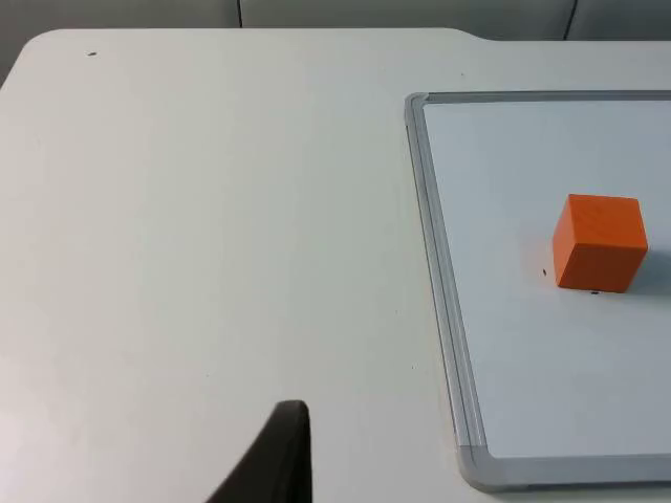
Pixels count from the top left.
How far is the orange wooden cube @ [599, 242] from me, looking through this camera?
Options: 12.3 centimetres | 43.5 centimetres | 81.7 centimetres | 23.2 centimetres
43.5 centimetres
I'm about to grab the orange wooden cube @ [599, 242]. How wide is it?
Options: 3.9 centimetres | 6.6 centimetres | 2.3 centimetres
6.6 centimetres
